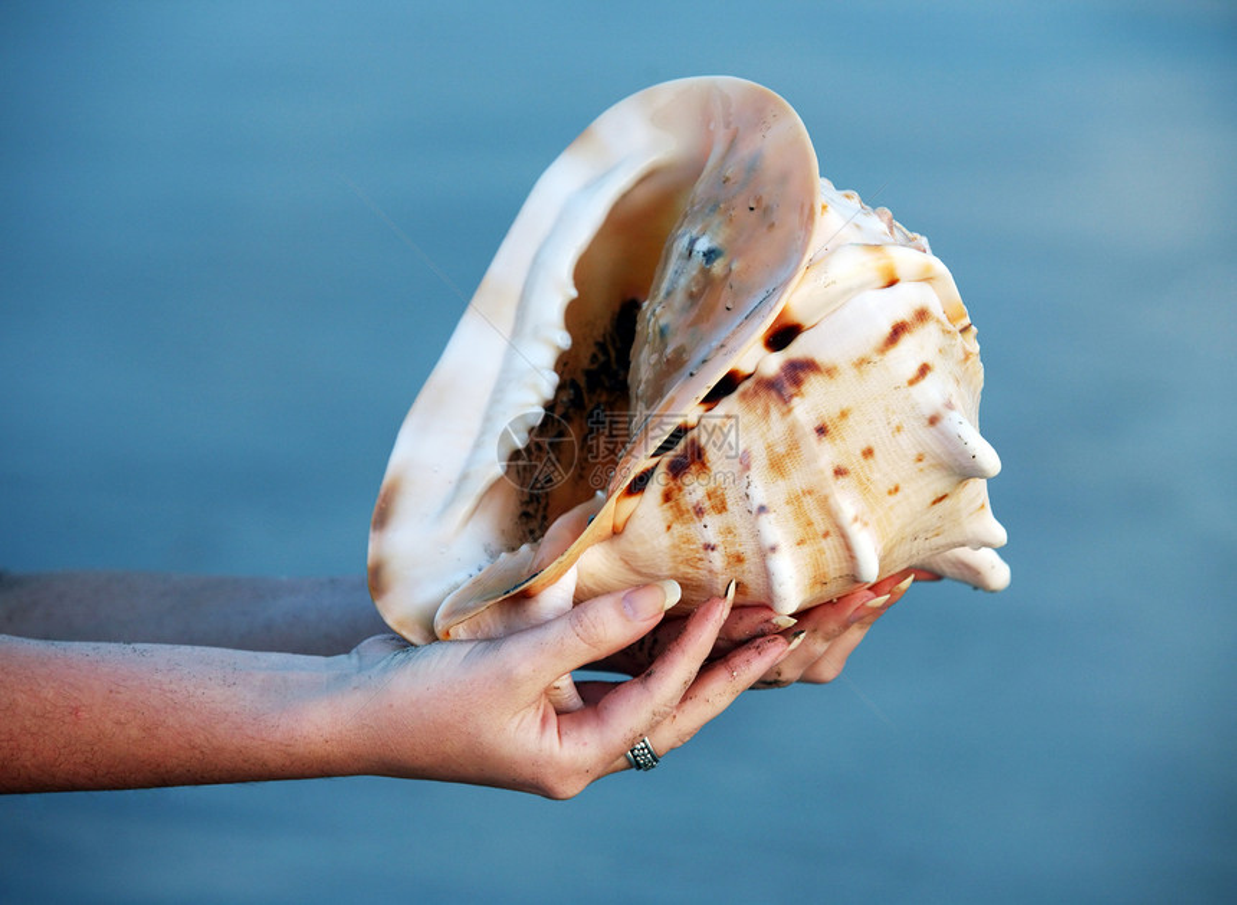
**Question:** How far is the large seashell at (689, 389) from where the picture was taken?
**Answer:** 23.1 inches, roughly.

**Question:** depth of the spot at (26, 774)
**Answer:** 23.6 inches from the camera.

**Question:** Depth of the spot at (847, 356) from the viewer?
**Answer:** About 23.3 inches.

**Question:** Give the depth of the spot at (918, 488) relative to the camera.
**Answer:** Roughly 24.0 inches.

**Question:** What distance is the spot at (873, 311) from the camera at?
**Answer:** 23.3 inches from the camera.

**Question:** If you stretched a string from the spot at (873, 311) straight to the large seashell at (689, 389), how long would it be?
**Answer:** They're about 2.7 inches apart.

